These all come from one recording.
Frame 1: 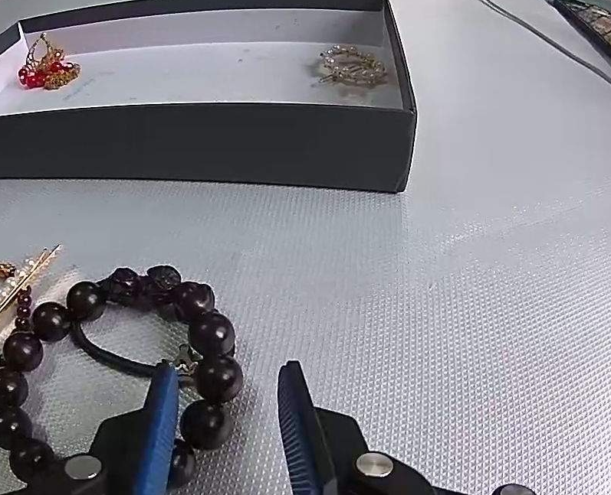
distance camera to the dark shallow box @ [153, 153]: 19.6 cm
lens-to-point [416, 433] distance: 12.9 cm
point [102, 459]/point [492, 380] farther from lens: Point [492, 380]
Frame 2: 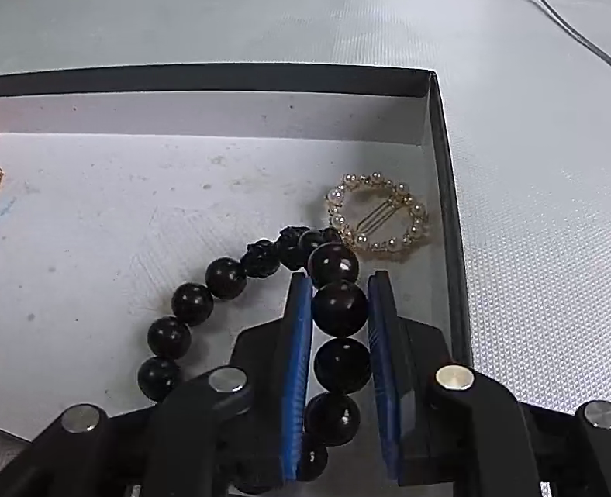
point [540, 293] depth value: 16.4 cm
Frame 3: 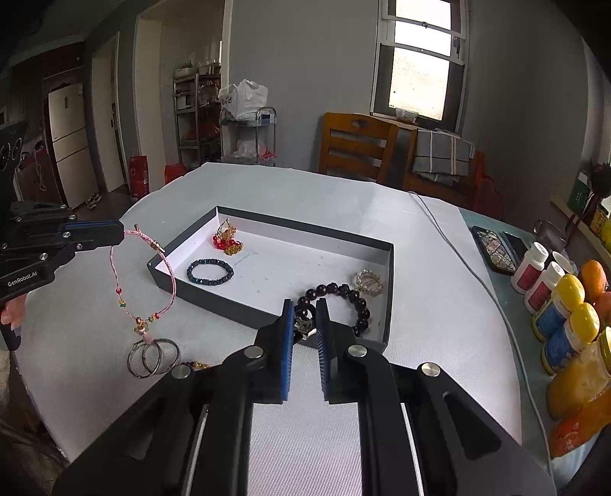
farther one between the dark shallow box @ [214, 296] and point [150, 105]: Point [150, 105]
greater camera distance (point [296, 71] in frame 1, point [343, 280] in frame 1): Point [296, 71] in frame 1
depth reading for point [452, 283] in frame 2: 13.2 cm
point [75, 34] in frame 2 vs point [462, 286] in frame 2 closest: Point [462, 286] in frame 2
